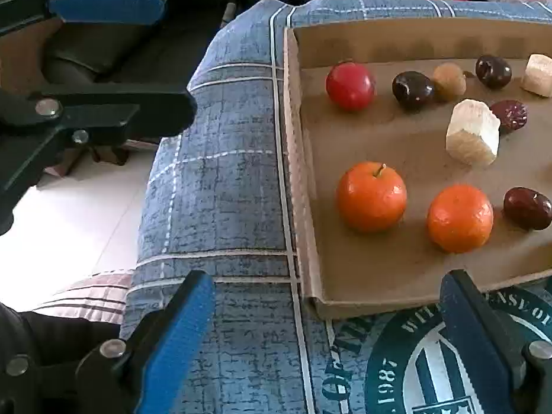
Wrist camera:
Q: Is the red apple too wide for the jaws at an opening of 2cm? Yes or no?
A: yes
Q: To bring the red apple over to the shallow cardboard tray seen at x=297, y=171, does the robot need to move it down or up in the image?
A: down
